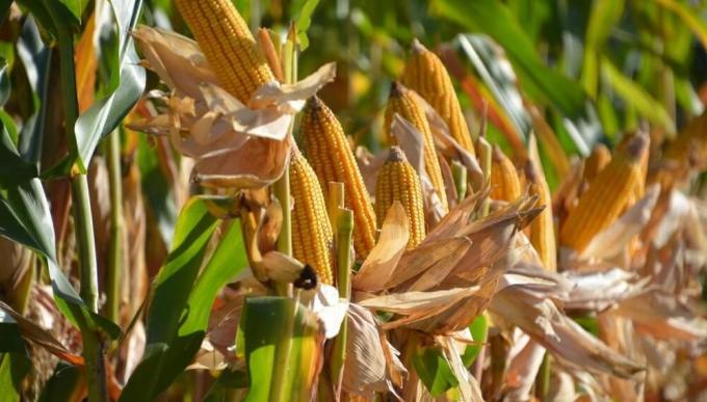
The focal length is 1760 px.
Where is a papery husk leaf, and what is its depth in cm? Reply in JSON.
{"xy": [559, 332], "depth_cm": 194.2}
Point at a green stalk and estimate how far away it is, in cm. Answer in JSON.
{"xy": [285, 180], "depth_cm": 154.2}
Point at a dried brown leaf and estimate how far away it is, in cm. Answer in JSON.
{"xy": [384, 252], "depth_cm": 163.8}
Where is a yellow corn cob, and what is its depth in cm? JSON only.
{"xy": [339, 169], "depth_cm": 166.4}
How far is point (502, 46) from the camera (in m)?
2.781
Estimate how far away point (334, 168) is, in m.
1.665
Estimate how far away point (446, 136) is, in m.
1.955
